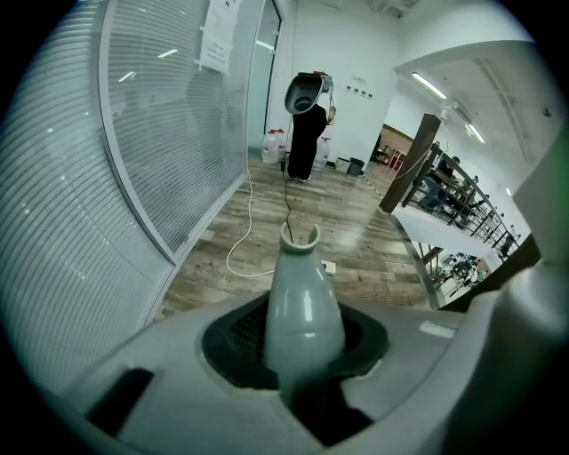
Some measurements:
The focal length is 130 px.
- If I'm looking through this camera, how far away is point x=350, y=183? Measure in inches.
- Somewhere near 85.7 inches.
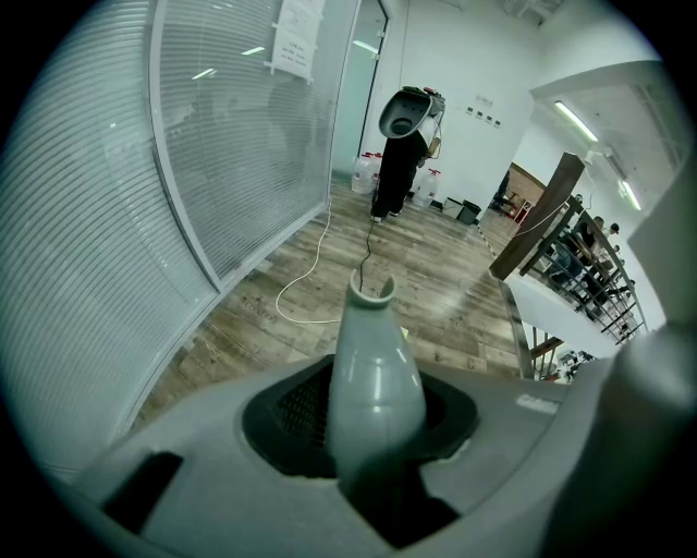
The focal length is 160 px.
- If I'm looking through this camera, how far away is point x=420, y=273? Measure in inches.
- Somewhere near 49.0 inches.
